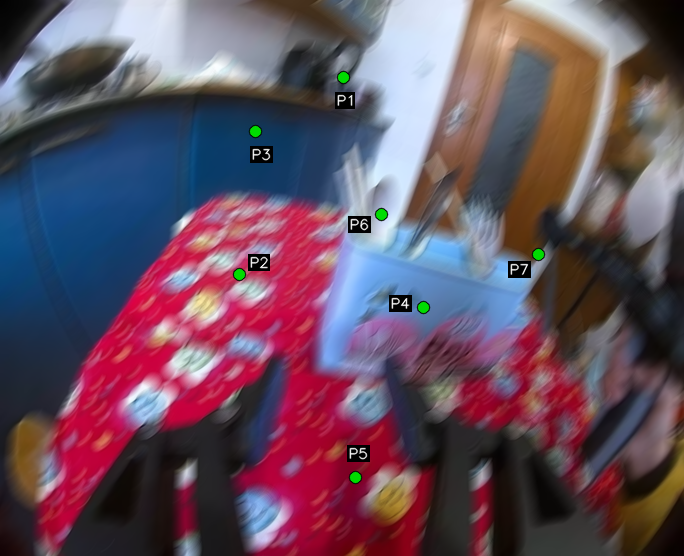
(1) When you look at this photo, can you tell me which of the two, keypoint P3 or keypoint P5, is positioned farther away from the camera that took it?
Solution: Keypoint P3
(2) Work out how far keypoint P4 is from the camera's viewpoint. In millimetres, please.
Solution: 169 mm
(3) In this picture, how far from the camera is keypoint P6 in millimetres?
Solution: 184 mm
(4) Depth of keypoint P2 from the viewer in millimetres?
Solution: 266 mm
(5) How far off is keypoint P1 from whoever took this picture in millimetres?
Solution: 1185 mm
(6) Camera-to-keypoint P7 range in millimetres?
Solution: 1210 mm
